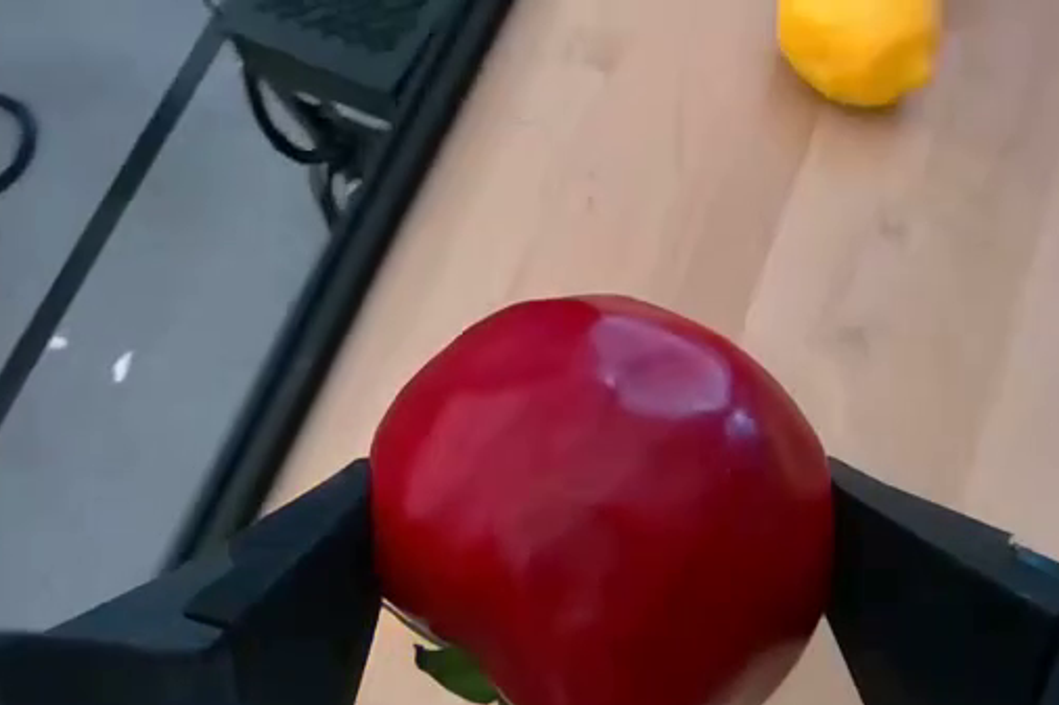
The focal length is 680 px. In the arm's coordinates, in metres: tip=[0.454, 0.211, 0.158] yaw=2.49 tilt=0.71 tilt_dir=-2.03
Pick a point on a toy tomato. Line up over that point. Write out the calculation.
Toy tomato: pixel (601, 488)
Going straight down, the gripper lands at: (597, 501)
Gap right in the picture: about 0.003 m
Gap up in the picture: about -0.004 m
Picture right, in the arm's axes = (cos(yaw), sin(yaw)) = (cos(2.49), sin(2.49)) = (-0.795, 0.606)
Picture up, in the arm's axes = (-sin(yaw), cos(yaw)) = (-0.606, -0.795)
Move = gap right * picture right + gap up * picture up = 0.003 * (-0.795, 0.606) + (-0.004) * (-0.606, -0.795) = (0.000, 0.005) m
Target = tip + move = (0.454, 0.211) + (0.000, 0.005) = (0.454, 0.216) m
Length of the move = sqrt(0.000^2 + 0.005^2) = 0.005 m
Lined up to begin with (within 0.02 m)? 0.005 < 0.02, so yes
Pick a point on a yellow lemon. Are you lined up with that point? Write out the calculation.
Yellow lemon: pixel (857, 42)
Going straight down, the gripper lands at: (597, 501)
Gap right in the picture: about 0.098 m
Gap up in the picture: about 0.190 m
Picture right, in the arm's axes = (cos(yaw), sin(yaw)) = (cos(2.49), sin(2.49)) = (-0.795, 0.606)
Picture up, in the arm's axes = (-sin(yaw), cos(yaw)) = (-0.606, -0.795)
Move = gap right * picture right + gap up * picture up = 0.098 * (-0.795, 0.606) + 0.190 * (-0.606, -0.795) = (-0.193, -0.092) m
Target = tip + move = (0.454, 0.211) + (-0.193, -0.092) = (0.261, 0.119) m
Length of the move = sqrt((-0.193)^2 + (-0.092)^2) = 0.214 m
Lined up (within 0.02 m)? 0.214 >= 0.02, so no
